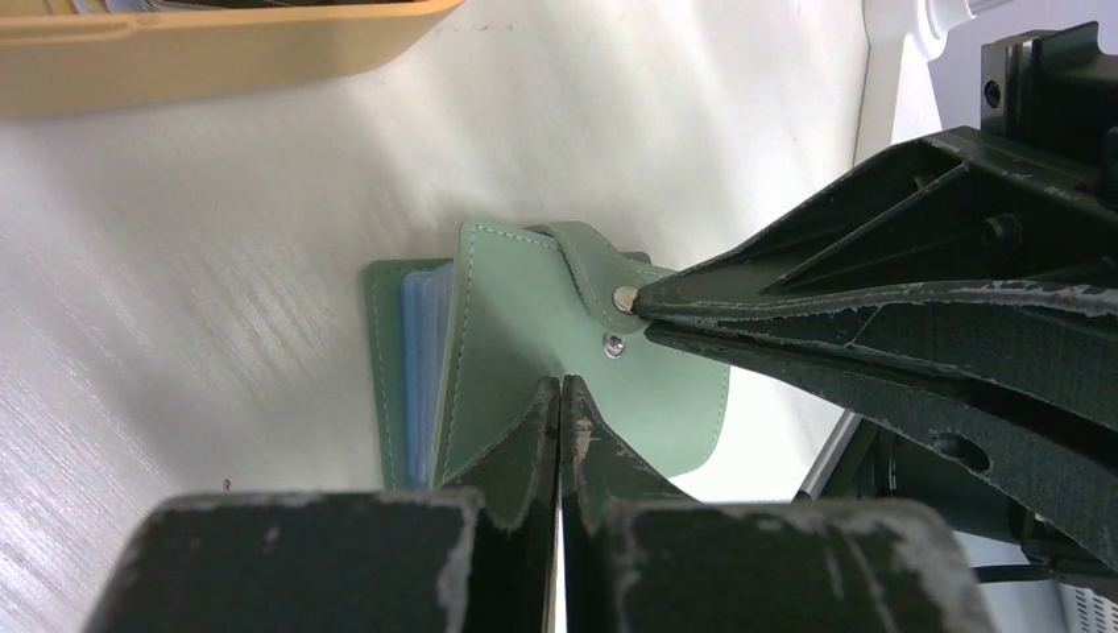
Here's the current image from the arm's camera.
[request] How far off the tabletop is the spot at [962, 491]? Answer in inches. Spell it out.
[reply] two inches
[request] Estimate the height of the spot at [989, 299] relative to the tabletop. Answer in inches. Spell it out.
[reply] five inches
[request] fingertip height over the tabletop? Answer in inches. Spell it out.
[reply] one inch
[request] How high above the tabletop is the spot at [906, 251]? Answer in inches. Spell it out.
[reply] four inches
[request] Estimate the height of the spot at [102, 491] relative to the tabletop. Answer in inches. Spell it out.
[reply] zero inches
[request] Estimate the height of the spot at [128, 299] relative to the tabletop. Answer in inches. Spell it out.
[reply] zero inches
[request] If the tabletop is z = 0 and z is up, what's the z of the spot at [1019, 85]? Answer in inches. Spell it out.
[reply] four inches
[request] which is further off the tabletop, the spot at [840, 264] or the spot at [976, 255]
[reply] the spot at [976, 255]
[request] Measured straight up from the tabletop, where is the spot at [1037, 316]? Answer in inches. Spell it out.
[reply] five inches
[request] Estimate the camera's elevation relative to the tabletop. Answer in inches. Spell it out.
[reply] six inches
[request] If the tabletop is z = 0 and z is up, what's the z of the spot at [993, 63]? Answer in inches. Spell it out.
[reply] four inches
